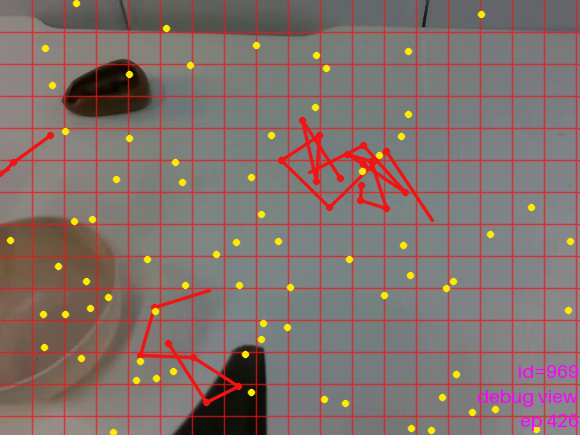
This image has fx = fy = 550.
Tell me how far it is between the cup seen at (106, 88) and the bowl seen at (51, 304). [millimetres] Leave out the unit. 266
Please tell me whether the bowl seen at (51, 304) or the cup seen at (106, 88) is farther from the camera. cup
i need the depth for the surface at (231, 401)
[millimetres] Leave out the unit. 93
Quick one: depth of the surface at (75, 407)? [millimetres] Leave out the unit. 405
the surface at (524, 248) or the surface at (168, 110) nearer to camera surface at (524, 248)
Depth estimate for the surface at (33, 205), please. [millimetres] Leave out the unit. 540
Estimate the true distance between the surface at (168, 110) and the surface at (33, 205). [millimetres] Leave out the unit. 181
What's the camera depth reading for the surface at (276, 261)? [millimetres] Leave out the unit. 484
